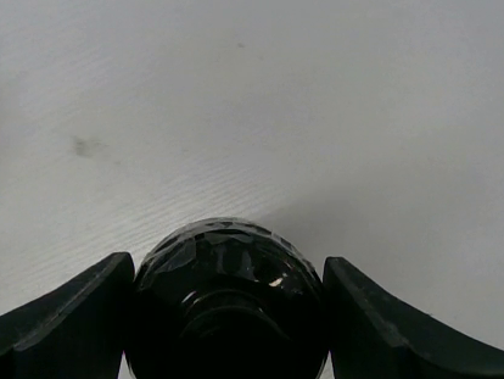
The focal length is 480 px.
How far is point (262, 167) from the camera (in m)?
0.276
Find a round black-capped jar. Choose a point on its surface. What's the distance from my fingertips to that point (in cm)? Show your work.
Where the fingertips would meet: pixel (229, 265), depth ≈ 14.9 cm
Round black-capped jar: pixel (225, 340), depth ≈ 10.4 cm
Ahead = object depth − fingertip depth = 10.4 − 14.9 = -4.5 cm
Right of the fingertips ≈ 0.1 cm
Down from the fingertips ≈ 1.1 cm
Distance = √(ahead² + right² + down²) = √((-4.5)² + 0.1² + 1.1²) = 4.6 cm
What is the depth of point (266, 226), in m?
0.274
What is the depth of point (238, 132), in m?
0.277
